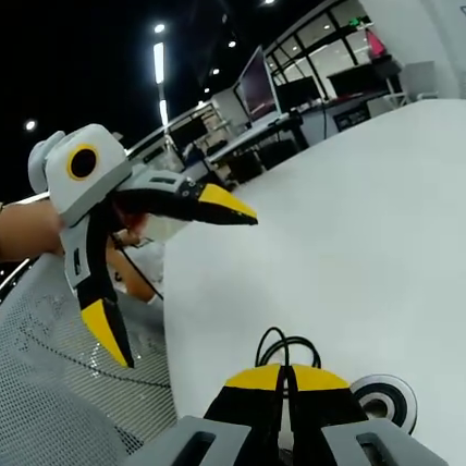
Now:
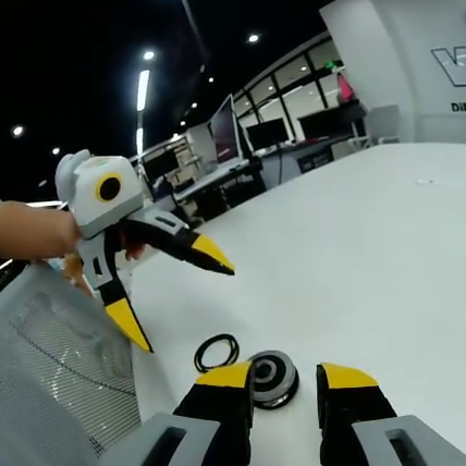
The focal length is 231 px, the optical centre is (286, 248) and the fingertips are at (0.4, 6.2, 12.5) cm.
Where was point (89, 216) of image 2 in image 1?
[67, 200]
